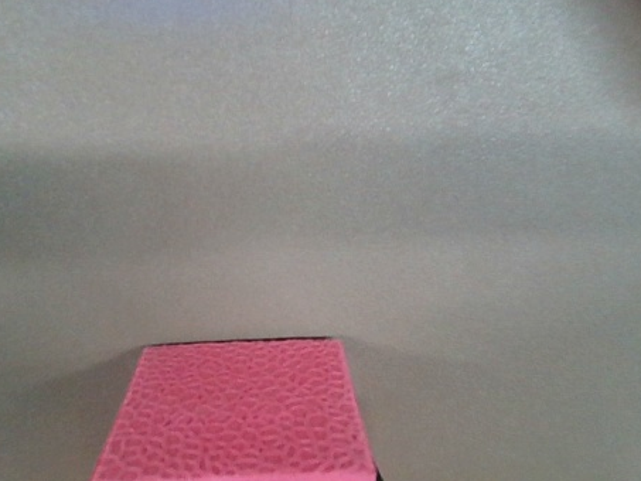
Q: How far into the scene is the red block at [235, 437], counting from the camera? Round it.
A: About 5 inches from the camera.
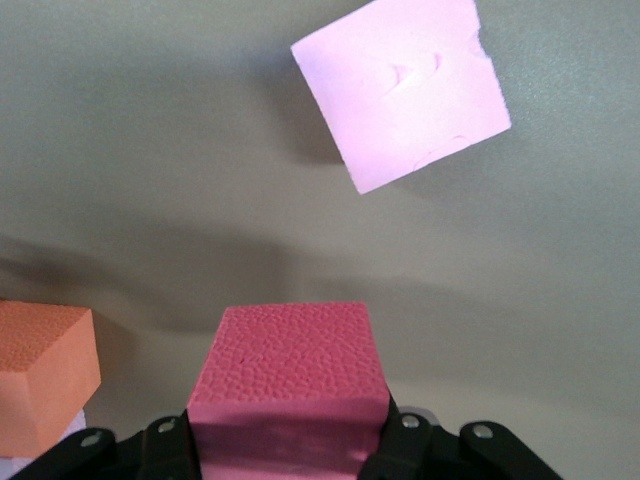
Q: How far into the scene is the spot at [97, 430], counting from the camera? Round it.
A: About 4 inches from the camera.
